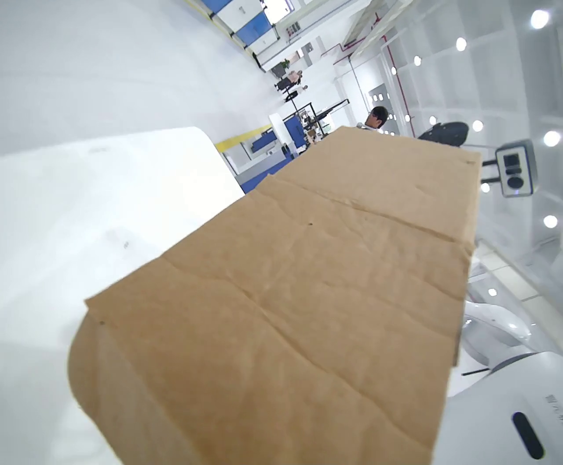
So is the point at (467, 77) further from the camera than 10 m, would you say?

nope

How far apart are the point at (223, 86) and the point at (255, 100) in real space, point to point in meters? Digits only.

1.53

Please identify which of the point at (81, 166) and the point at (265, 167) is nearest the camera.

point at (81, 166)

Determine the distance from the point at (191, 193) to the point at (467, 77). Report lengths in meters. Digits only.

7.70

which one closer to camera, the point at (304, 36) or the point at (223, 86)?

point at (223, 86)

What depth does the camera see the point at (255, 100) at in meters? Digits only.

4.42

